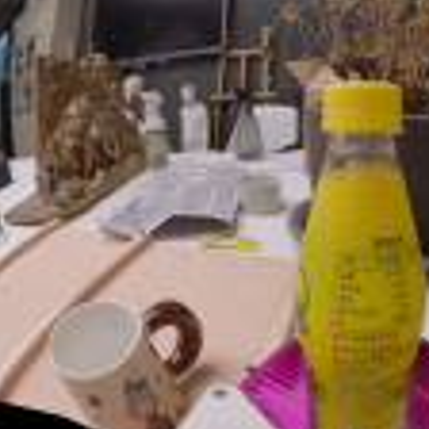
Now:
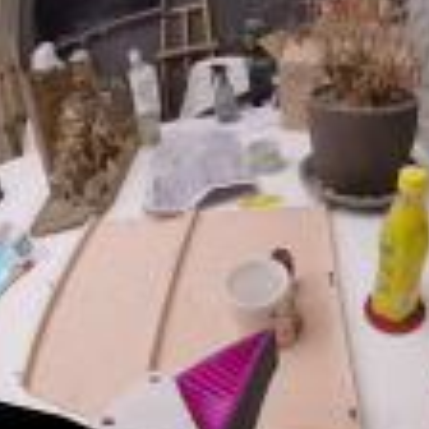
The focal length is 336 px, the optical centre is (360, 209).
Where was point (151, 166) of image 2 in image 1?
[141, 187]
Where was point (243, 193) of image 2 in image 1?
[214, 230]
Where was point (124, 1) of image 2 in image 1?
[184, 35]
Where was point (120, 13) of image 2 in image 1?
[180, 46]
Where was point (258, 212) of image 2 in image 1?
[219, 256]
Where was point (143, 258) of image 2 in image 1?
[68, 274]
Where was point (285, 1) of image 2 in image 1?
hidden
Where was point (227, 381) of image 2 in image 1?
on the gripper
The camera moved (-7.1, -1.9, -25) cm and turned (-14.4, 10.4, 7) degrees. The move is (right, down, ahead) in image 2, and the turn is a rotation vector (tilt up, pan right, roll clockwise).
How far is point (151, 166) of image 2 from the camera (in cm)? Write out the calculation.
In image 1: (141, 187)
Lens distortion: too large to triangulate
Depth ≈ 79.5 cm
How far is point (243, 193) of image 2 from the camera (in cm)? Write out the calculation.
In image 1: (214, 230)
Lens distortion: too large to triangulate
Depth ≈ 71.4 cm
